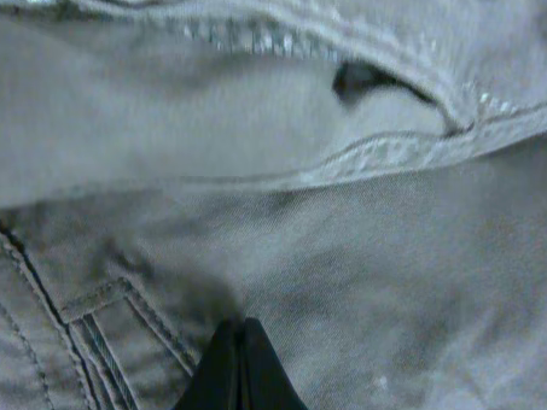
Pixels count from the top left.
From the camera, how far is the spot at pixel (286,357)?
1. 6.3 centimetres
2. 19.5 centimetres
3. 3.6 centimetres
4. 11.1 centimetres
4
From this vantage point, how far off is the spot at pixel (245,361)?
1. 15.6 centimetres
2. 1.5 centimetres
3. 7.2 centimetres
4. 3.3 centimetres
3
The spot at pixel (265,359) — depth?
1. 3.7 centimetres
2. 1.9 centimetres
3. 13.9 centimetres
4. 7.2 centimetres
4
